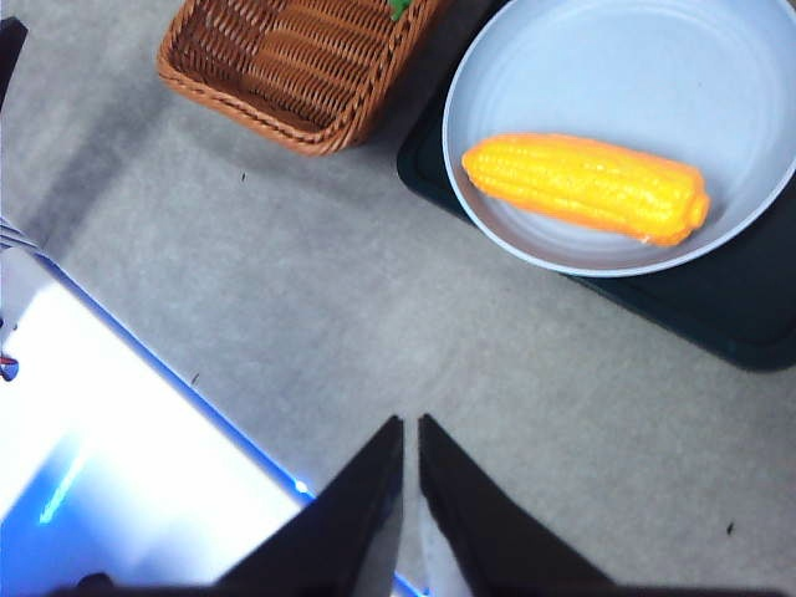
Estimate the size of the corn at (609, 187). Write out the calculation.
True size: about 13.3 cm
Opposite edges: (468, 151), (706, 213)
Size in the image = sqrt((706 - 468)^2 + (213 - 151)^2) = 246 px
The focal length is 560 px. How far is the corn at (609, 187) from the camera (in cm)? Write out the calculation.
Depth = focal length * true size / size in the image = 560 * 13.3 / 246 = 30.3 cm
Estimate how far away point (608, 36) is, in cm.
35.2
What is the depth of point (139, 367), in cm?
42.7
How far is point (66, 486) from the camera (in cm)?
42.0
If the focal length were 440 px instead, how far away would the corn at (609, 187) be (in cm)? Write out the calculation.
Depth = focal length * true size / size in the image = 440 * 13.3 / 246 = 23.8 cm
